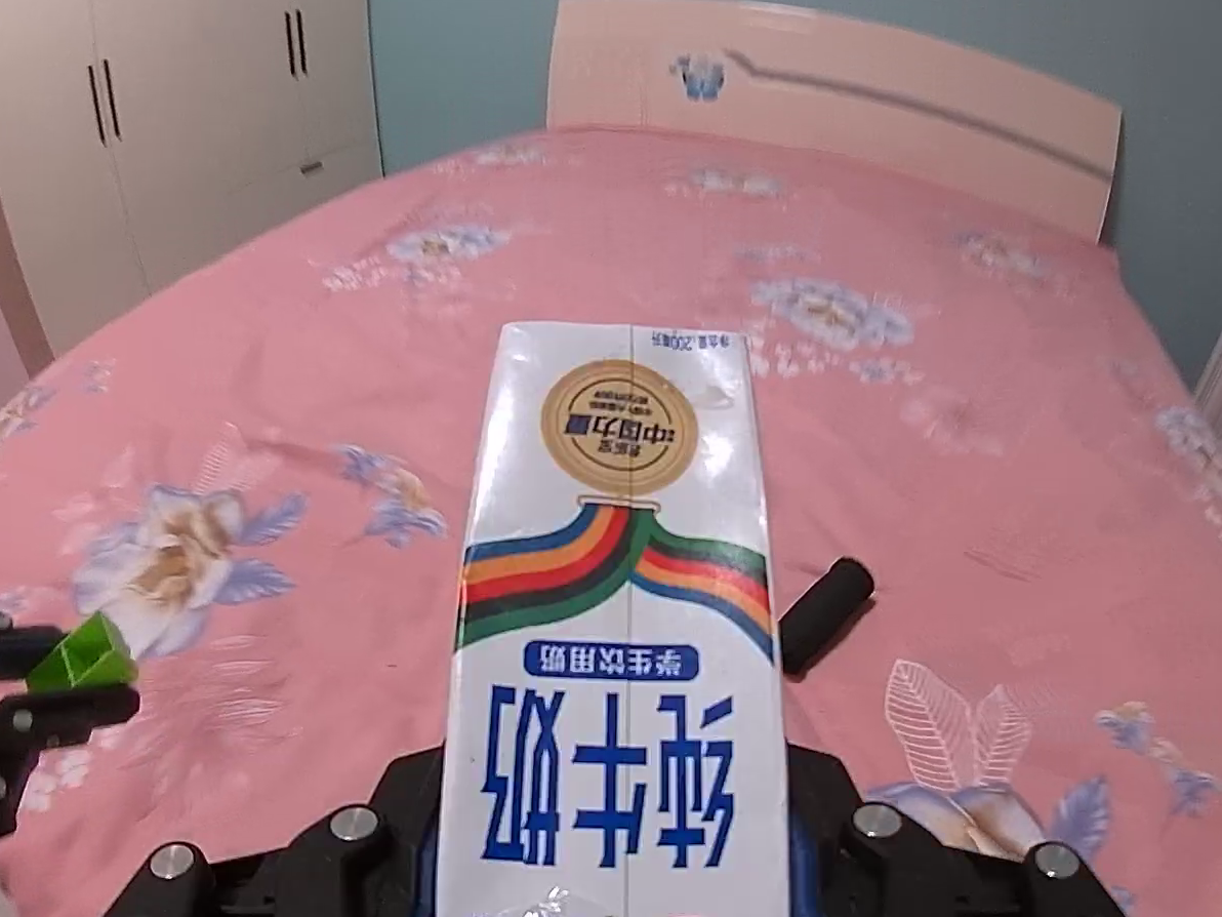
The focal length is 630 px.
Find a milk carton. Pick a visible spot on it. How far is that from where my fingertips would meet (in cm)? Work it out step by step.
Where the fingertips would meet: at (619, 725), depth ≈ 12.9 cm
Milk carton: at (610, 835), depth ≈ 7.7 cm
Ahead = object depth - fingertip depth = 7.7 - 12.9 = -5.2 cm
Right of the fingertips ≈ -0.2 cm
Down from the fingertips ≈ 0.0 cm
Total distance = √(ahead² + right² + down²) = √((-5.2)² + (-0.2)² + 0.0²) = 5.2 cm
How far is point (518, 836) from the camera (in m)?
0.08
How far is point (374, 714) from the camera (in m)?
0.34
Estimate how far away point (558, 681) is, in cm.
8.6
